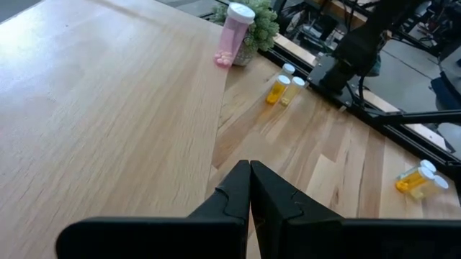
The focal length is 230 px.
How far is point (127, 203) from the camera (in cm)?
14.2
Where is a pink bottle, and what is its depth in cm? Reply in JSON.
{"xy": [227, 50], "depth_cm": 27.2}
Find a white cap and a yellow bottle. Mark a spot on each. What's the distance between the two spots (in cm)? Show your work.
White cap: at (289, 68), depth ≈ 50.0 cm
Yellow bottle: at (282, 82), depth ≈ 45.6 cm
Offset across the image ≈ 4.5 cm
Depth offset = 50.0 − 45.6 = 4.4 cm
Total distance = √(offset across the image² + depth offset²) = √(4.5² + 4.4²) = 6.3 cm
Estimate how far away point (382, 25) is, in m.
0.463
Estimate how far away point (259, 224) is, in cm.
8.2
